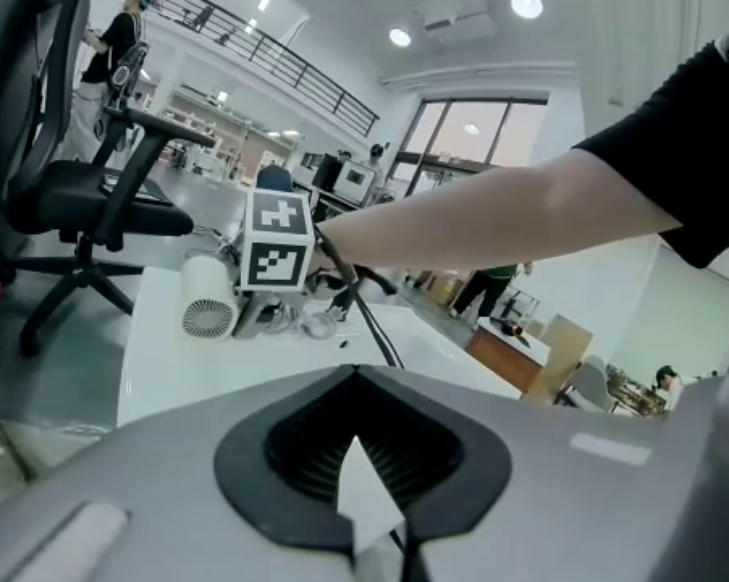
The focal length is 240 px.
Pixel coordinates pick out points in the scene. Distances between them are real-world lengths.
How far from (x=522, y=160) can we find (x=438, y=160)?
1.83 metres

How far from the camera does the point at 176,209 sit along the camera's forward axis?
608 millimetres

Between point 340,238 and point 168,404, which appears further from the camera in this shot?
point 340,238

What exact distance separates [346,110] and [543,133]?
15.097ft

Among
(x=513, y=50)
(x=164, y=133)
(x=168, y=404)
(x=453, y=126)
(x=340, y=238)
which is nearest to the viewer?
(x=168, y=404)

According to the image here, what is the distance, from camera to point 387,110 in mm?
5522

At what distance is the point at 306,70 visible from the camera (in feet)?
13.30

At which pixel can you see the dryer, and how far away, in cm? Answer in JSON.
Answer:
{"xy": [207, 303], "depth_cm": 24.2}

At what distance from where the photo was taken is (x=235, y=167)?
14.756ft

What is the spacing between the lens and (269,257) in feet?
0.70

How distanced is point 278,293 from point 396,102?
716.8cm

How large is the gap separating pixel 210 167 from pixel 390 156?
13.987ft

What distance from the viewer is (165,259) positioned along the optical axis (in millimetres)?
1159

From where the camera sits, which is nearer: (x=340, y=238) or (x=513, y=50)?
(x=340, y=238)

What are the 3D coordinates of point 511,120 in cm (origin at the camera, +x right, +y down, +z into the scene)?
(303.1, -328.7, 374.1)

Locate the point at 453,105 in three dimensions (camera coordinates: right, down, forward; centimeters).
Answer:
(219.7, -430.2, 459.6)

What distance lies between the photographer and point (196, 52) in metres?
2.64

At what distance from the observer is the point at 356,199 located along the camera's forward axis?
2689 millimetres
